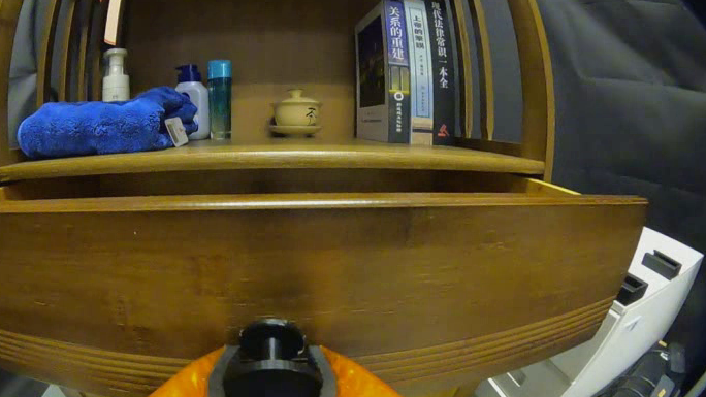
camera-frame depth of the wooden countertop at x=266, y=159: 0.250 m.
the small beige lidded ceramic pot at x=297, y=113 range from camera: 0.508 m.
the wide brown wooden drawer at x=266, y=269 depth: 0.139 m.
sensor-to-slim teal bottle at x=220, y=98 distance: 0.478 m.
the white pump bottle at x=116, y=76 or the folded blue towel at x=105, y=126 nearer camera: The folded blue towel.
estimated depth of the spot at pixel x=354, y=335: 0.158 m.
